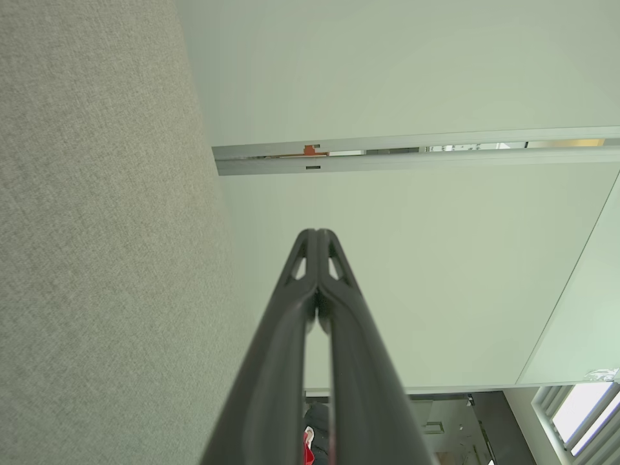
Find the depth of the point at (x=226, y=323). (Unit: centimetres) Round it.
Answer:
~43 cm
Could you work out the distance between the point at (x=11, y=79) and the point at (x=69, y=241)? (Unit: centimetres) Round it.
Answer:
~9 cm
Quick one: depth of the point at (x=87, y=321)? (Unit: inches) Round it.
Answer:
~8 in
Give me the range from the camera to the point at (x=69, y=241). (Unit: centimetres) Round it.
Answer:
~18 cm
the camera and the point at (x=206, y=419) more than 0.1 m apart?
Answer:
yes
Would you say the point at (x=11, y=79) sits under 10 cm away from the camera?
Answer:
no
